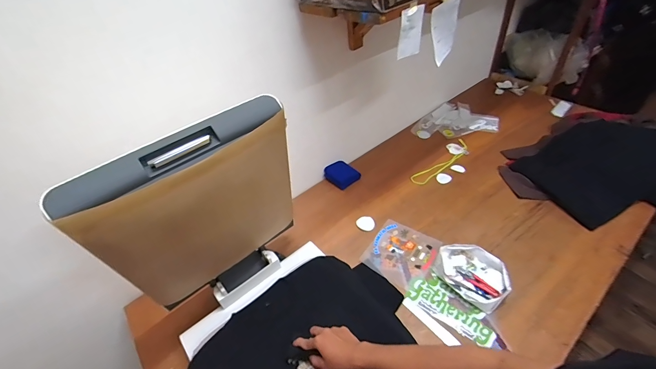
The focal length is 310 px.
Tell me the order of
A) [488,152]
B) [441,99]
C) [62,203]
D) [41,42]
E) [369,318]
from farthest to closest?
[441,99] → [488,152] → [41,42] → [369,318] → [62,203]

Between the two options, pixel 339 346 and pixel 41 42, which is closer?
pixel 339 346

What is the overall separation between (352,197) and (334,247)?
0.765 feet

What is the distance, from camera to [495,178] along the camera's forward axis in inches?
46.17

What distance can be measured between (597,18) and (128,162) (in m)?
1.89

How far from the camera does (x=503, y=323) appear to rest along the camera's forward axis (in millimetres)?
794

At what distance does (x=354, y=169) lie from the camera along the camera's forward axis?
1.25m

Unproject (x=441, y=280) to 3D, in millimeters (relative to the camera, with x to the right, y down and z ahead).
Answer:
(329, 278, 887)

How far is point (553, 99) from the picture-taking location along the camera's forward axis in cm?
155.2

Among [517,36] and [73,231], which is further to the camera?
[517,36]

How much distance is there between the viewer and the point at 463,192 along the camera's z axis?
1154mm

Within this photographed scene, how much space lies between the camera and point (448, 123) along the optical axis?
143.8cm

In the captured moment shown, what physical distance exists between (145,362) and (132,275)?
0.33 m

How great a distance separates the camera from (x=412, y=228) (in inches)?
40.99

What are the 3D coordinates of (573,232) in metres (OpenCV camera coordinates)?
(0.790, 0.155, 0.985)

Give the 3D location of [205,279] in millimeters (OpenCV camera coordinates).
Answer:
(-322, 251, 808)

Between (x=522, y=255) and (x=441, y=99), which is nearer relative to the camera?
(x=522, y=255)

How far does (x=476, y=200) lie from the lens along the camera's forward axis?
44.36 inches

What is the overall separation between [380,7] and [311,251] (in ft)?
2.11

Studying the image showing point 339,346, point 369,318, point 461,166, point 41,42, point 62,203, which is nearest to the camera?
point 62,203

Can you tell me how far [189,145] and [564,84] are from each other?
1782 mm

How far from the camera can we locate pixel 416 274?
918 millimetres

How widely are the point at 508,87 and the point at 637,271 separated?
48.00 inches
